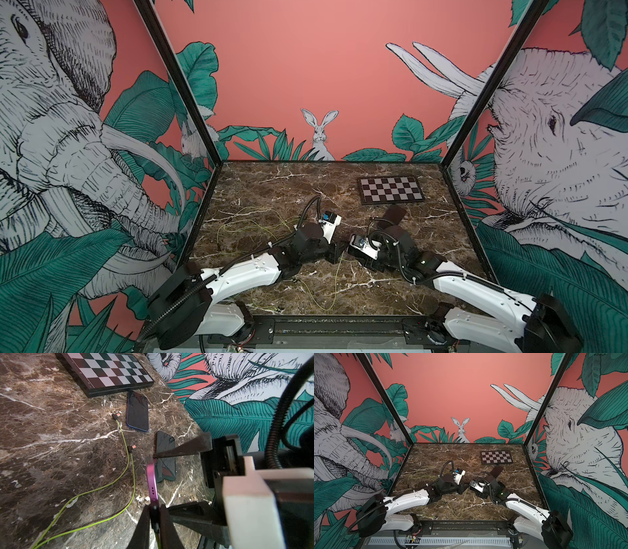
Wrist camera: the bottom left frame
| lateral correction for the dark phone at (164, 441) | Right |
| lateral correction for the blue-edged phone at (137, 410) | Left |
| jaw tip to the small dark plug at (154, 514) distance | 0.9 cm |
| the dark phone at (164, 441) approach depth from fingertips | 26.8 cm |
